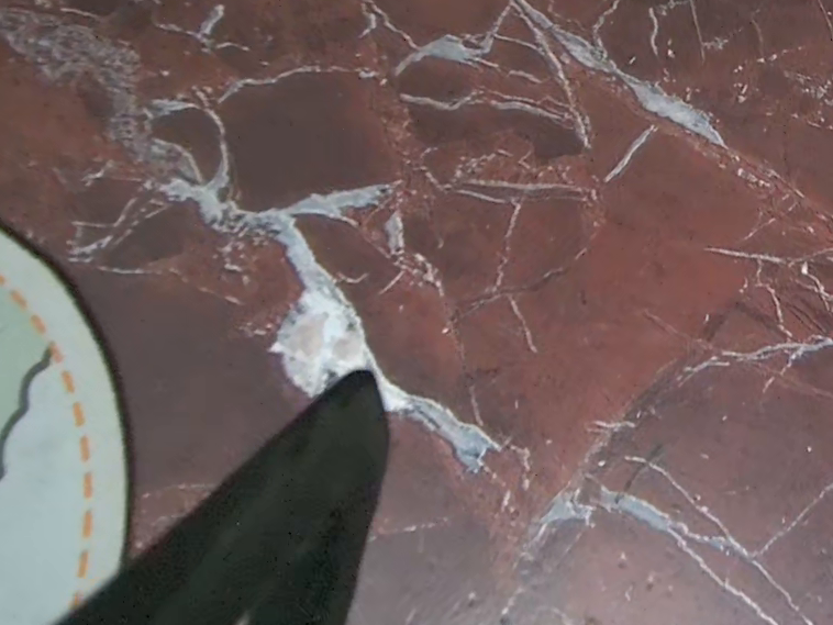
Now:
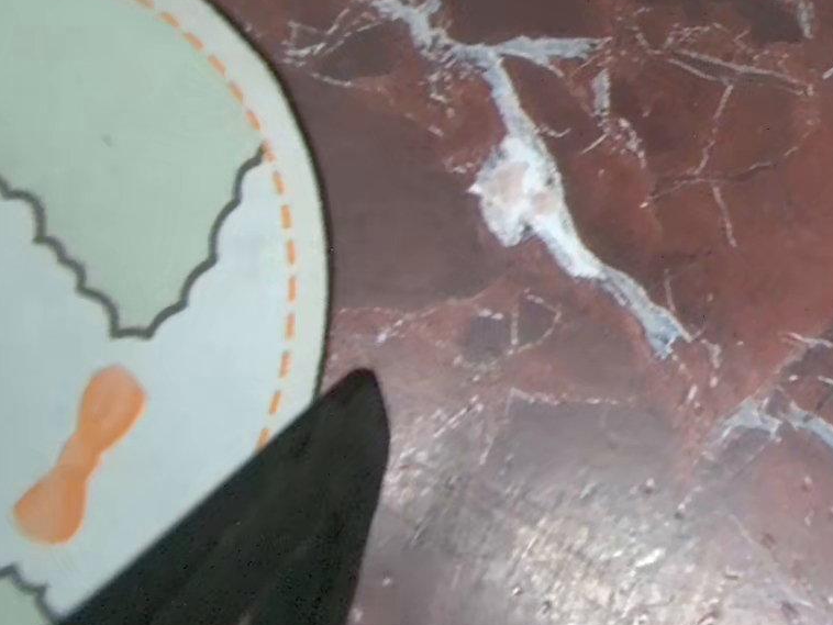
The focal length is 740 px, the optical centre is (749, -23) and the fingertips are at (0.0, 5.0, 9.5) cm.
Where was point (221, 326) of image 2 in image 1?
[11, 540]
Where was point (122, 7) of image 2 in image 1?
out of view
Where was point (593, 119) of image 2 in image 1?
[390, 259]
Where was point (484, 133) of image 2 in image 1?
[281, 293]
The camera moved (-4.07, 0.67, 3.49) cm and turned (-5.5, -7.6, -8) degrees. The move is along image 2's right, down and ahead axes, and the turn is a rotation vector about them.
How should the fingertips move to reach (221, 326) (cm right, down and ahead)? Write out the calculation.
Match in image 1: (11, 540)
Lens distortion: small
Corrected for the turn = (11, 540) rotated by (5.5, 7.6, 8) degrees = (164, 300)
Parallax in x = 164 − 221 = -57 px
Pixels from centre = 164 − 749 = -585 px
Depth = (focal length × move right − pixels from centre × move ahead) ÷ parallax = (740 × (-4.07) − (-585) × 3.49) ÷ (-57) = (-3011.8 − (-2041.65)) ÷ (-57) = -970.15 ÷ (-57) = 17.0 cm
Right of the camera ≈ -12.2 cm
Down from the camera ≈ 7.5 cm
Offset = (right, down, depth) − fingertips = (-12.2, 7.5, 17.0) − (0.0, 5.0, 9.5) = (-12.2, 2.5, 7.5) cm
Between the fingers? no
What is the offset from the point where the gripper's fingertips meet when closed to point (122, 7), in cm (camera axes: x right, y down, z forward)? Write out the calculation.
Match in image 1: out of view, so can't triangulate
Estimated depth ≈ 18.1 cm
Right of the camera = (x − centre x) × depth ÷ focal length = (122 − 749) × 18.1 ÷ 740 = -15.3 cm
Down from the camera = (y − centre y) × depth ÷ focal length = (7 − (-23)) × 18.1 ÷ 740 = 0.7 cm
Offset = (right, down, depth) − fingertips = (-15.3, 0.7, 18.1) − (0.0, 5.0, 9.5) = (-15.3, -4.3, 8.6) cm
Between the fingers? no
